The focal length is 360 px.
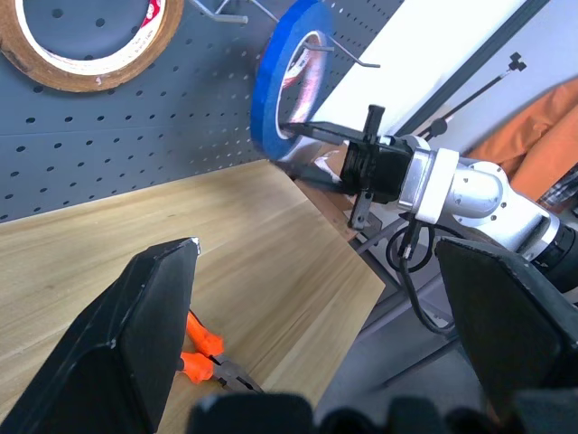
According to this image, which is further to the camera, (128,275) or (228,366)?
(228,366)

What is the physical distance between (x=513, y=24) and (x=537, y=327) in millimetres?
1403

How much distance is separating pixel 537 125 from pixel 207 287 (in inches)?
50.62

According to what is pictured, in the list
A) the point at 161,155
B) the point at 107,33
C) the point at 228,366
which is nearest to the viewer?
the point at 107,33

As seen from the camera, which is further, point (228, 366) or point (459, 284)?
point (228, 366)

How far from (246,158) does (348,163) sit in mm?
279

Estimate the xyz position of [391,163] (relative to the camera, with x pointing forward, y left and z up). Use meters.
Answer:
(0.277, -0.080, 0.044)

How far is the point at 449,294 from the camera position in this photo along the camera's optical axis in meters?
0.100

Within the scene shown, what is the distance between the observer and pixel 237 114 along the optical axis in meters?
0.422

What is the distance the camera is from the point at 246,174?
54.6 cm

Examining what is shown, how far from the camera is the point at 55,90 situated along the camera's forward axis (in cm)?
22.1

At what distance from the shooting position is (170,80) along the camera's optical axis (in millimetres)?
285

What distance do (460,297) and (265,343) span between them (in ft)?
0.990

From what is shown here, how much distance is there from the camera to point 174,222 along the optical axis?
393 millimetres

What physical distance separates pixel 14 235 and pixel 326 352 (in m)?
0.322

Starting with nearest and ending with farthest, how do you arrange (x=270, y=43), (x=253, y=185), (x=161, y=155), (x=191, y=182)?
(x=270, y=43) → (x=161, y=155) → (x=191, y=182) → (x=253, y=185)

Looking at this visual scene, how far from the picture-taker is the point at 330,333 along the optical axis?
43.3 centimetres

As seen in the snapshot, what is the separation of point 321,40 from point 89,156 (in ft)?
0.775

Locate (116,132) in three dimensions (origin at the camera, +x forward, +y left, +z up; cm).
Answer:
(29.1, 14.1, 7.2)

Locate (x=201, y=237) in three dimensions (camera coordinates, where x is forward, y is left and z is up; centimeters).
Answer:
(40.6, 9.8, -2.0)

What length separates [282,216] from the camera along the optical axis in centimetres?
53.2

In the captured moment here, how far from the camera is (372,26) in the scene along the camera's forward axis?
0.511 m

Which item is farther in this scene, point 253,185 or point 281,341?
point 253,185
